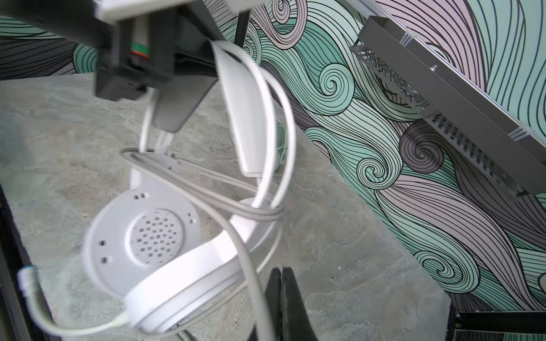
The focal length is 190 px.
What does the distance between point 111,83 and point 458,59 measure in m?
0.593

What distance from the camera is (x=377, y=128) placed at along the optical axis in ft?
1.923

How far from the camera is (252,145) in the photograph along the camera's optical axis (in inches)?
5.23

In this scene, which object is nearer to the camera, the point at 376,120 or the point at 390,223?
the point at 376,120

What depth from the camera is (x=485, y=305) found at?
21.53 inches

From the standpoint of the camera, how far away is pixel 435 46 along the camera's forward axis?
0.431 metres

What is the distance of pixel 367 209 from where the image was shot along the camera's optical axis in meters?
0.658

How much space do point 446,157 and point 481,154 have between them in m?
0.180

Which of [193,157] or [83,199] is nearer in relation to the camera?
[83,199]

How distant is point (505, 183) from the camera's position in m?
0.325

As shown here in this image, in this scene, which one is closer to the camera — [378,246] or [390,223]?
[378,246]

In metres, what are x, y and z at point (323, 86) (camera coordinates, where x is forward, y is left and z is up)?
(0.654, -0.145, 0.260)

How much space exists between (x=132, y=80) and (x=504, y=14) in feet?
1.942

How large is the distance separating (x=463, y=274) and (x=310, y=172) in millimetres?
520

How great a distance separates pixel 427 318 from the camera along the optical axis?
1.724ft

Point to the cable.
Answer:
(207, 195)

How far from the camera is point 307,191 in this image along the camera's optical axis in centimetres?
60.2

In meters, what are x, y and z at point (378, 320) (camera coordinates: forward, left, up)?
(0.471, -0.238, -0.352)
